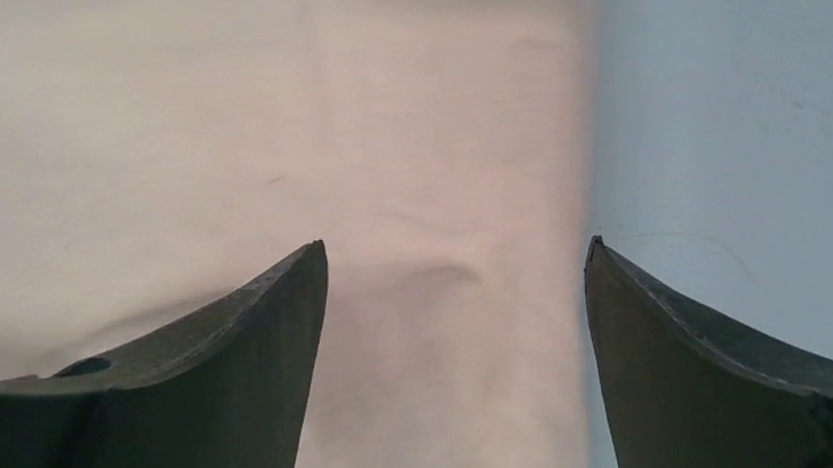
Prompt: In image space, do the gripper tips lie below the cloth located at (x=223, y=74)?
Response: yes

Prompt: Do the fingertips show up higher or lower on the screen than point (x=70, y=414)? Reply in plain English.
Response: The fingertips are higher in the picture.

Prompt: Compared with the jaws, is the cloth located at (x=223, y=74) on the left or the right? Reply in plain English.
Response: left

